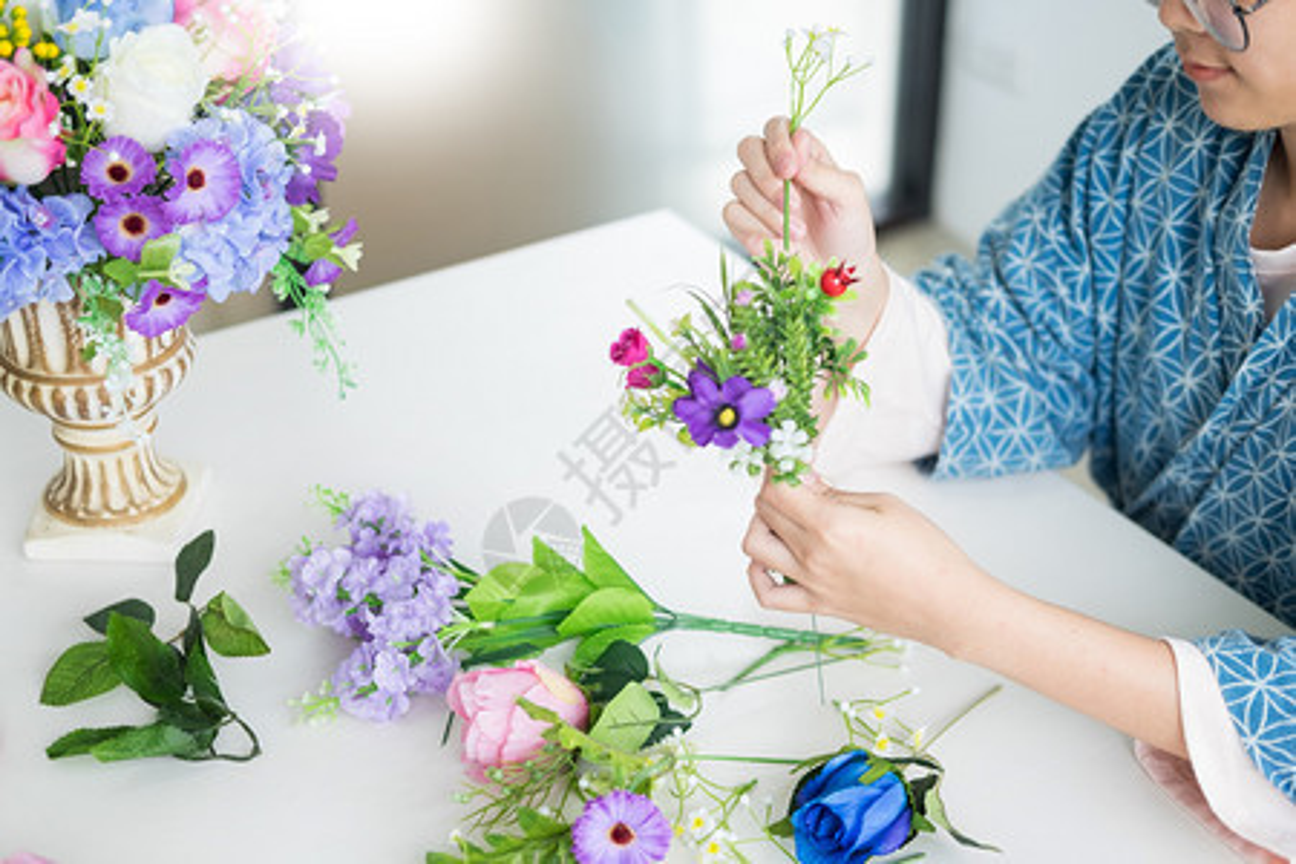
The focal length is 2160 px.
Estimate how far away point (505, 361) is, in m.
1.372
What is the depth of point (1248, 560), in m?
1.251
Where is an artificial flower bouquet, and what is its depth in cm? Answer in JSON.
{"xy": [479, 612], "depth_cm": 108.7}
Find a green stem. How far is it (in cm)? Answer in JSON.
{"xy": [747, 629], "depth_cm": 113.3}
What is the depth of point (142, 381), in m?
1.160
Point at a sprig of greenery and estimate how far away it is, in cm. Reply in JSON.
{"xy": [159, 672], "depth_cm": 107.6}
